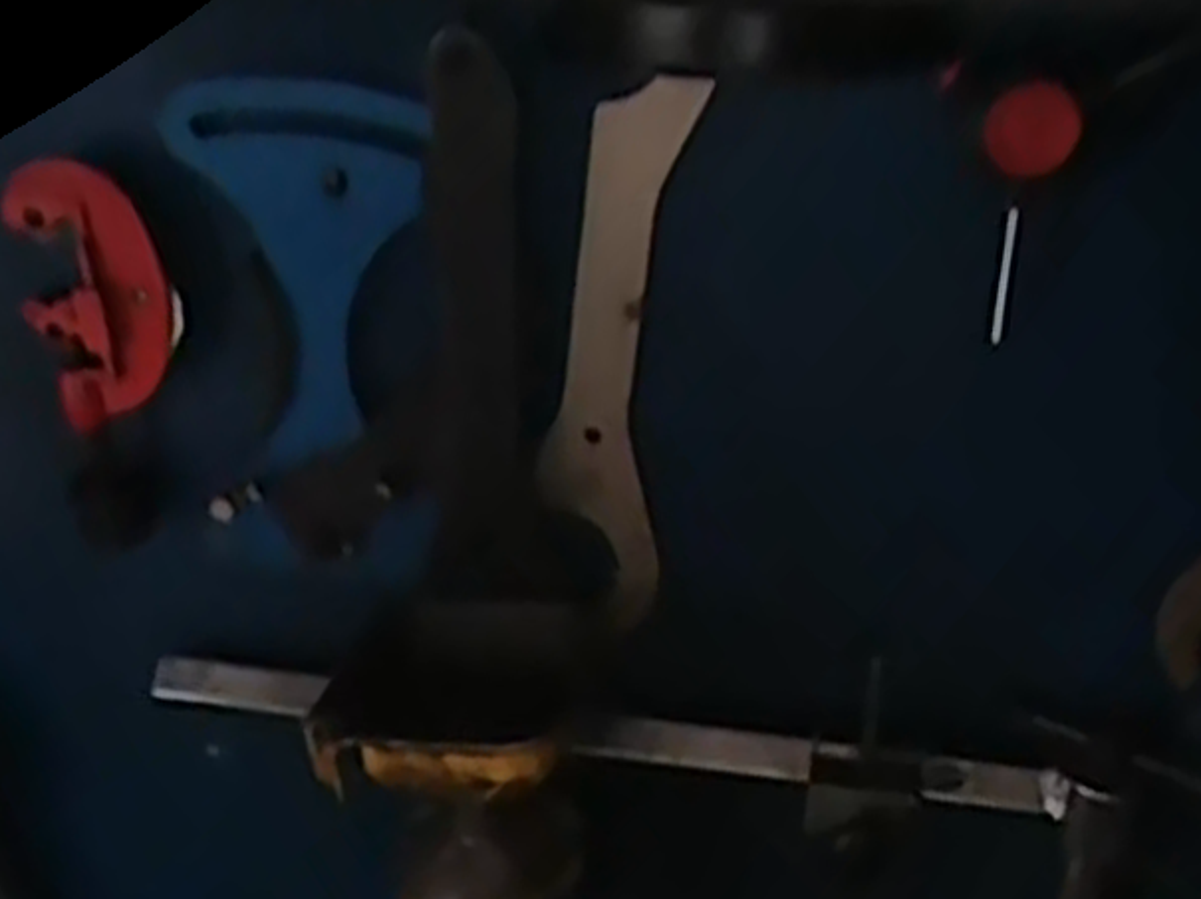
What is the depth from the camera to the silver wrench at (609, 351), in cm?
56.7
